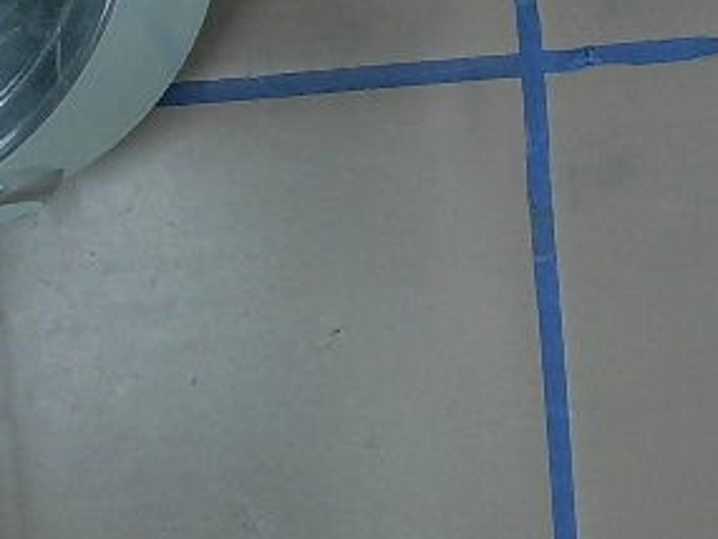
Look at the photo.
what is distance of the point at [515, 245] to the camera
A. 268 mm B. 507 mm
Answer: B. 507 mm
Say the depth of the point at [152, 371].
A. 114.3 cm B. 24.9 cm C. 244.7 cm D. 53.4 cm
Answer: D. 53.4 cm
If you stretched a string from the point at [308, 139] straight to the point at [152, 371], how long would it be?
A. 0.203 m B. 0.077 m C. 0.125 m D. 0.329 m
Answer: C. 0.125 m
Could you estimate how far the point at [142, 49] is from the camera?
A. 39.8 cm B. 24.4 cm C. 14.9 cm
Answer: A. 39.8 cm
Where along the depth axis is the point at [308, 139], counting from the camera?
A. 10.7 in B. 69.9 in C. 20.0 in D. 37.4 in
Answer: C. 20.0 in
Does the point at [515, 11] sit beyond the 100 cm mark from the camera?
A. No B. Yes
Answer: A. No
